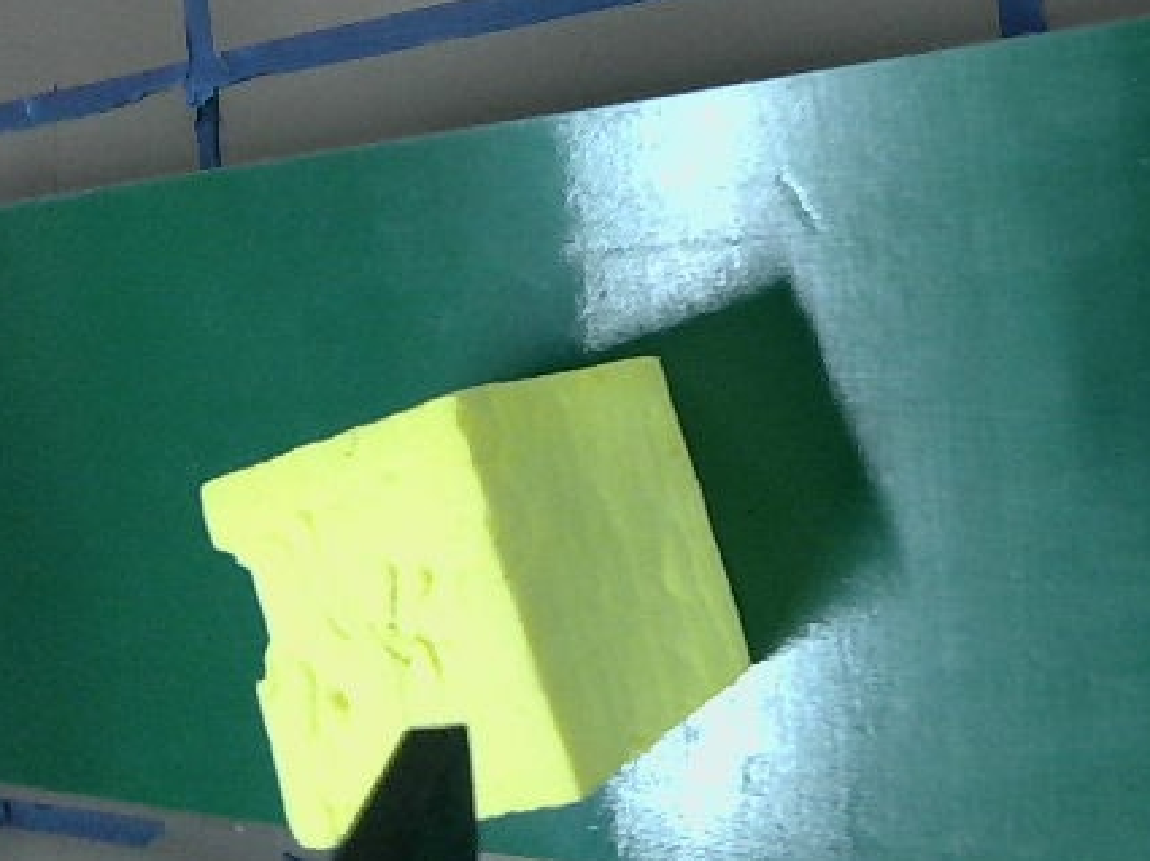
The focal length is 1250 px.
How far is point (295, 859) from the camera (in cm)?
38.3
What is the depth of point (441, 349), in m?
0.257
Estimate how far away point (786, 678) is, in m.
0.229
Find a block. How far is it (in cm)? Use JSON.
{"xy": [487, 562], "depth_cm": 18.5}
